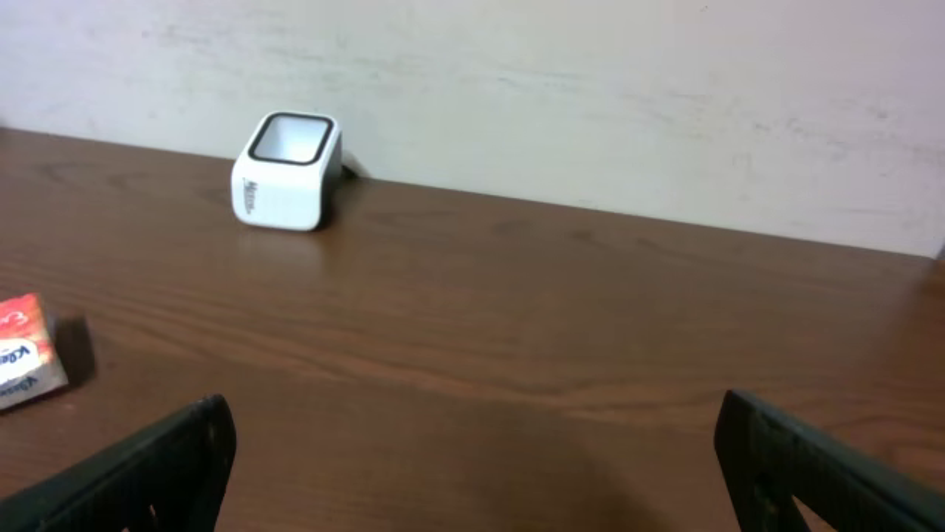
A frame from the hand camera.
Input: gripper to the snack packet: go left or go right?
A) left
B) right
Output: A
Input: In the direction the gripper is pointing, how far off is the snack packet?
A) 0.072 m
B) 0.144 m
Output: B
